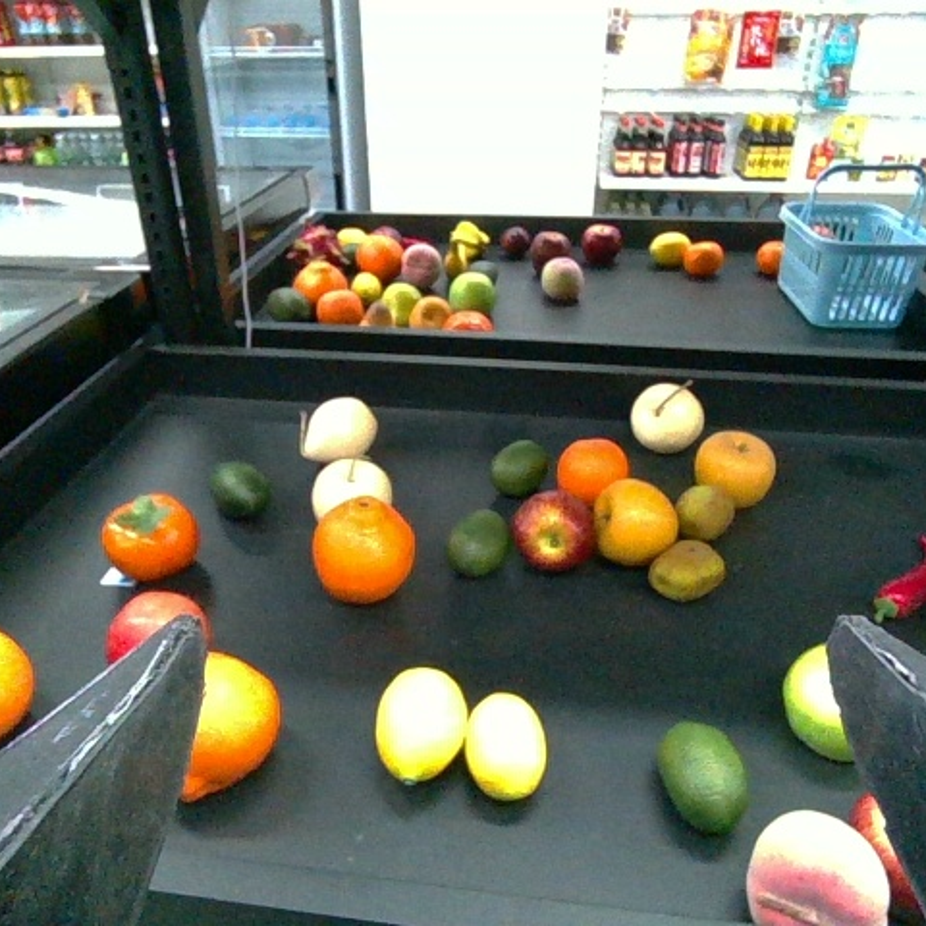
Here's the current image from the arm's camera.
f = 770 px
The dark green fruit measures 0.06 meters across.
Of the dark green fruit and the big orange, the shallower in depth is the dark green fruit.
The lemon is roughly 0.06 meters across.
